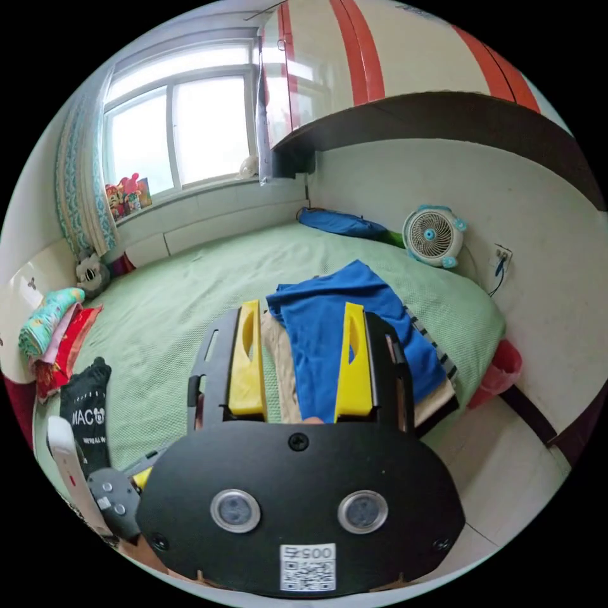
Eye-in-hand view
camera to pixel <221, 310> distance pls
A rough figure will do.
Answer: 57 cm
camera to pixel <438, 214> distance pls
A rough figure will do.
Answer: 63 cm
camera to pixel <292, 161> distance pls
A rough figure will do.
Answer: 114 cm
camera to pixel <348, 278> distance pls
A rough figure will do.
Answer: 38 cm
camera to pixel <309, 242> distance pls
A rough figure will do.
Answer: 105 cm
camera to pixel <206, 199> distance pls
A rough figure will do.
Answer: 121 cm
